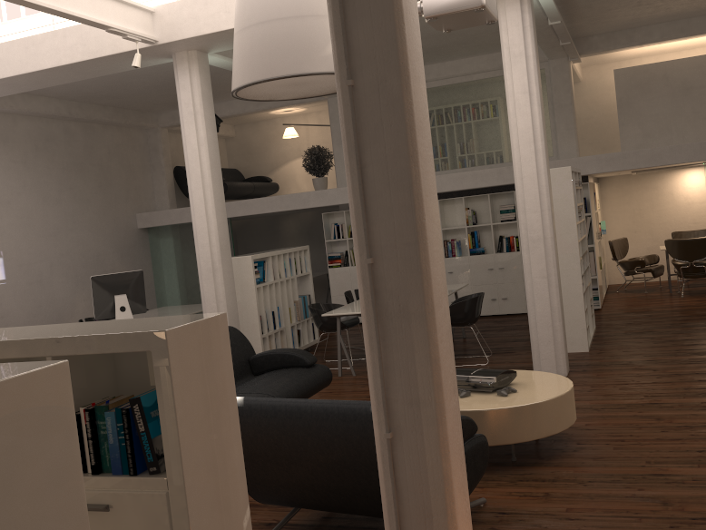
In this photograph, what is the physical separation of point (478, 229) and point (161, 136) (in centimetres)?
801

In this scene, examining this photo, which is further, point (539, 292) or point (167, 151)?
point (167, 151)

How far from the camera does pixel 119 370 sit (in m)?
4.05

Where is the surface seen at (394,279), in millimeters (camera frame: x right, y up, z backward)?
(219, -79, -4291)

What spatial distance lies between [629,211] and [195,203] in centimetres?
1193

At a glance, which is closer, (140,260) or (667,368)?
(667,368)

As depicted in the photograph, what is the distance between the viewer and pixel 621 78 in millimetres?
16252

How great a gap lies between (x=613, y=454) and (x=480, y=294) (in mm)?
5126

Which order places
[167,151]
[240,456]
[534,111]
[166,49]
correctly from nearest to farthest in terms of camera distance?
[240,456]
[534,111]
[166,49]
[167,151]

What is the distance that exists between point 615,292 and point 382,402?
49.3 feet

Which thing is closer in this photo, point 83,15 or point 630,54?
point 83,15

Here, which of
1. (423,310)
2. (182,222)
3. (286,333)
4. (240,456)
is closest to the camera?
(240,456)

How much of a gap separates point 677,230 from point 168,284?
12.1m

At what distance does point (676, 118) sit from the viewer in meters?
16.0

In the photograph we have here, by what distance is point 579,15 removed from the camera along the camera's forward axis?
13.9 meters

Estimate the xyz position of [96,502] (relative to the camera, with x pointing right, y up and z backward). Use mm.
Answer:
(-1153, -1067, -3591)

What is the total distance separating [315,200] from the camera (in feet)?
56.1

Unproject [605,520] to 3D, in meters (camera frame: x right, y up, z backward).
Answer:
(1.77, -1.79, -5.71)

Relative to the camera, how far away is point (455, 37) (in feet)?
47.6

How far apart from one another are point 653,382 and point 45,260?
11.4 metres

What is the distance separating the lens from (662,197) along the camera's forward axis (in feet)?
63.5

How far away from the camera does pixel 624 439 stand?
750cm

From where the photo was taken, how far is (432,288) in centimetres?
427
